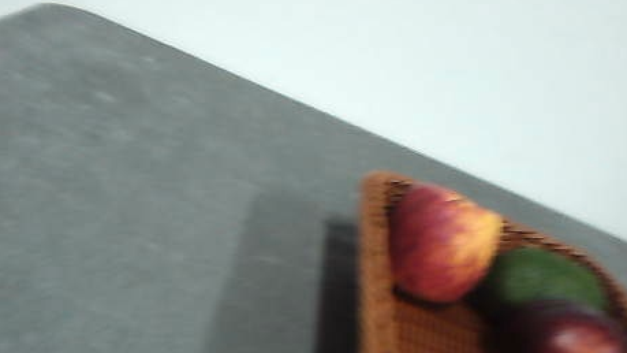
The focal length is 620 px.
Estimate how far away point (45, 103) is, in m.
0.476
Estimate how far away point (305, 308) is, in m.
0.380
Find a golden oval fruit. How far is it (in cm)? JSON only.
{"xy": [444, 236], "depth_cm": 37.8}
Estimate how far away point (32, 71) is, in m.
0.517
